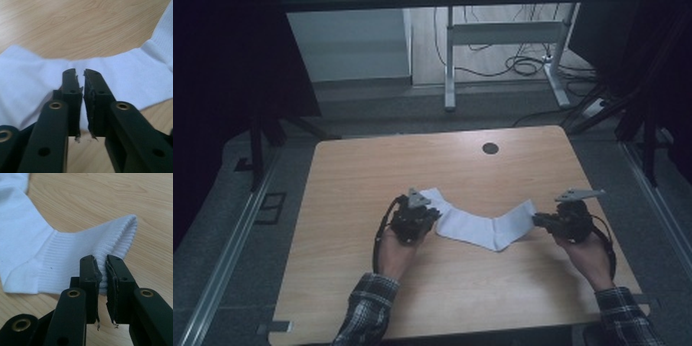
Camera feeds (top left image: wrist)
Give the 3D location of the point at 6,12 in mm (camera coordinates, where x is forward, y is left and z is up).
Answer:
(243, 130, 121)

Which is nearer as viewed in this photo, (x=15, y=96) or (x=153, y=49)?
(x=15, y=96)

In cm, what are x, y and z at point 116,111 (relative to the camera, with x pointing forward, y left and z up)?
(7.5, -1.4, -1.2)

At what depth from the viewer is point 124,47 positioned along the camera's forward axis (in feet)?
0.76

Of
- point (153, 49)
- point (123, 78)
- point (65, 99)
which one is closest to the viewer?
point (65, 99)

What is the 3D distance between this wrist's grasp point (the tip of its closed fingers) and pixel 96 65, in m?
0.10

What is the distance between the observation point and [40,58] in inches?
7.46

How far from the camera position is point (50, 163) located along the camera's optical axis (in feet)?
0.16

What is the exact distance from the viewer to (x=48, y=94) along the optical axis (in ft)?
0.49

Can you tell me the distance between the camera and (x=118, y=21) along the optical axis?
0.26 metres

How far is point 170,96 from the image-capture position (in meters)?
0.19

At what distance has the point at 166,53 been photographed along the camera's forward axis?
22.8 centimetres

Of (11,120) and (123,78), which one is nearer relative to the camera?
(11,120)

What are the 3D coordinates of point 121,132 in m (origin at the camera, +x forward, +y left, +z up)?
(0.066, -0.014, -0.019)

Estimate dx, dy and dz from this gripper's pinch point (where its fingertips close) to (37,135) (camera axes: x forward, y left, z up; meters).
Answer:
(-0.054, 0.017, -0.017)

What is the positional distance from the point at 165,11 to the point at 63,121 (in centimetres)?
24.9

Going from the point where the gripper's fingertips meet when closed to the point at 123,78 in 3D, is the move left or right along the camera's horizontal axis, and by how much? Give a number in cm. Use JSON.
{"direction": "right", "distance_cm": 4.7}

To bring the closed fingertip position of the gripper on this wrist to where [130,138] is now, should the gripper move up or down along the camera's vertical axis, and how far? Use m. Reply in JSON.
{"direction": "down", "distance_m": 0.017}

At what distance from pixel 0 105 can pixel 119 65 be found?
15.2 cm

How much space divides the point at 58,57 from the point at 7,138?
16.1 centimetres

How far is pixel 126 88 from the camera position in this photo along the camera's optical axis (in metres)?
0.20

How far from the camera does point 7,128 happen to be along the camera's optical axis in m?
0.06

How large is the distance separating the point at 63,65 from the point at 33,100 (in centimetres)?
6.6

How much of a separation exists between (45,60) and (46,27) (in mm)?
75

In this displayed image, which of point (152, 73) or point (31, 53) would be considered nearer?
point (31, 53)

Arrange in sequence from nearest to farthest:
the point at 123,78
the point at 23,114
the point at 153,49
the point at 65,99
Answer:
1. the point at 65,99
2. the point at 23,114
3. the point at 123,78
4. the point at 153,49

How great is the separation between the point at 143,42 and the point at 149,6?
100 mm
